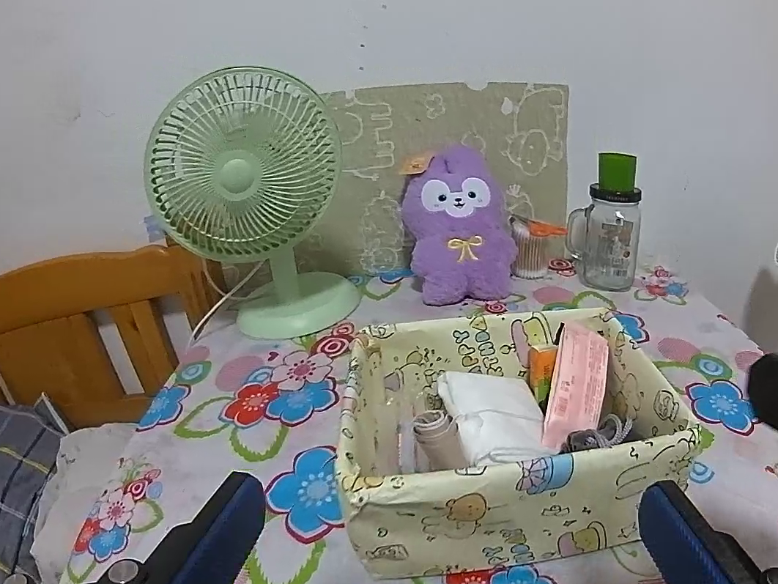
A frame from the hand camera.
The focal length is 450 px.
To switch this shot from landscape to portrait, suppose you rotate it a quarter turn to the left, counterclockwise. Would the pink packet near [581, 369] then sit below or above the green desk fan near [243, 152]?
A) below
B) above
B
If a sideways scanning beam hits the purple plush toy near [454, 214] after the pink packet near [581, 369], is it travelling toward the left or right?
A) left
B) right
A
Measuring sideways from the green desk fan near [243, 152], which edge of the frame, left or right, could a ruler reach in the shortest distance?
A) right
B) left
B
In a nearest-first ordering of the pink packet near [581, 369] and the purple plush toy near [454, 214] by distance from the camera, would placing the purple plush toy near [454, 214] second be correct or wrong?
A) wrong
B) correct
B
